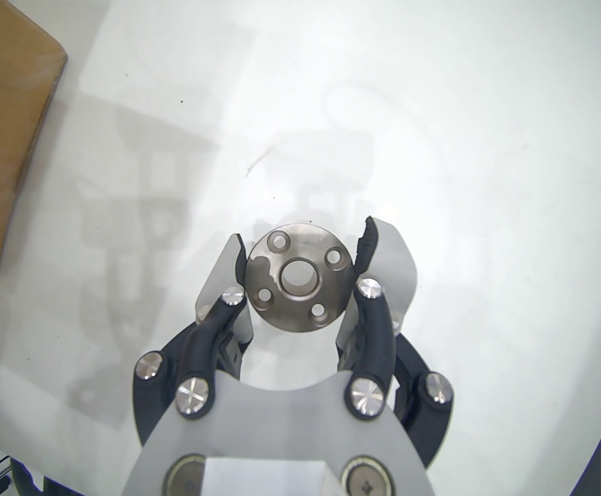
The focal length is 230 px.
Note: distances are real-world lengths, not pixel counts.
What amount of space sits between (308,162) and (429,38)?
0.416 feet

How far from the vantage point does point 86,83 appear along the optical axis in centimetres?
14.6

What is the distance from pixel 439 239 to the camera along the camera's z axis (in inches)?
6.33

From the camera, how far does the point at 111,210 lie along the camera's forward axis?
15.2cm

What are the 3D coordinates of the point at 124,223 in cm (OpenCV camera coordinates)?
(-12.5, -1.7, 15.3)

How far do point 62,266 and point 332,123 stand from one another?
21.9 centimetres

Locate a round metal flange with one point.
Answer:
(298, 313)

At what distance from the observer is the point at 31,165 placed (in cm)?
14.8

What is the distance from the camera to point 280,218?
157 millimetres

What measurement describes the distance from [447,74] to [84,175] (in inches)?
10.59

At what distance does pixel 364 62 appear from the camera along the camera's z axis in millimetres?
152

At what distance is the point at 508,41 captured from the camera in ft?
0.504

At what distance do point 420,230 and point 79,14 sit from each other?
306 mm

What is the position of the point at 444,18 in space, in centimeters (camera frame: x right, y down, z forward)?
(10.6, -16.6, 15.1)

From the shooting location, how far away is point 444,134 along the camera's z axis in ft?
0.514
